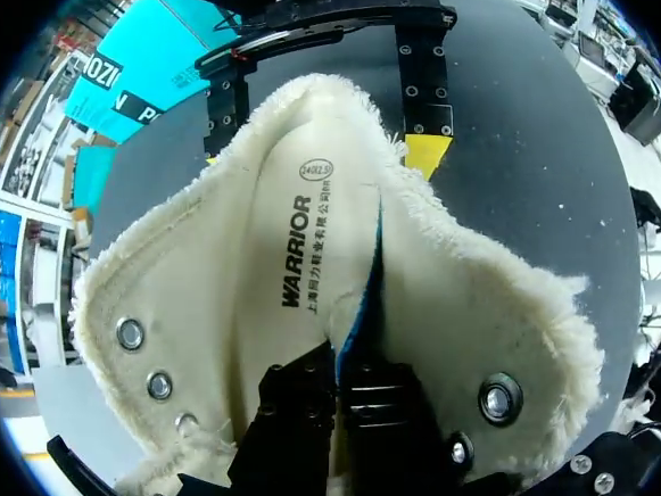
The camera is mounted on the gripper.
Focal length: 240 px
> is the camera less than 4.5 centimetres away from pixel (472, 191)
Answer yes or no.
no
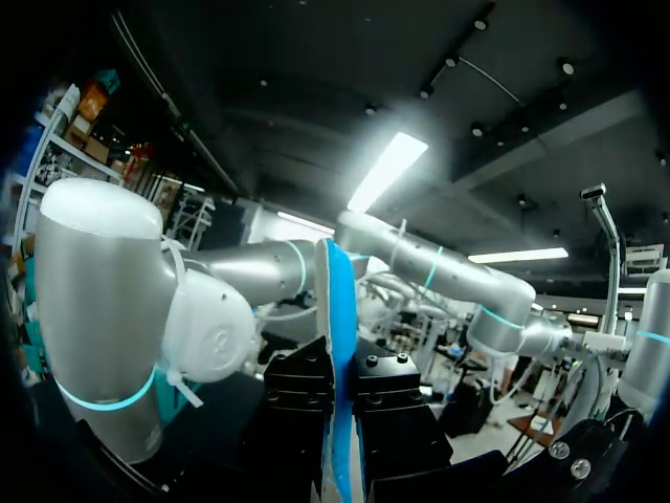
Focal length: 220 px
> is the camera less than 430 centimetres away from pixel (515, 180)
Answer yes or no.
yes
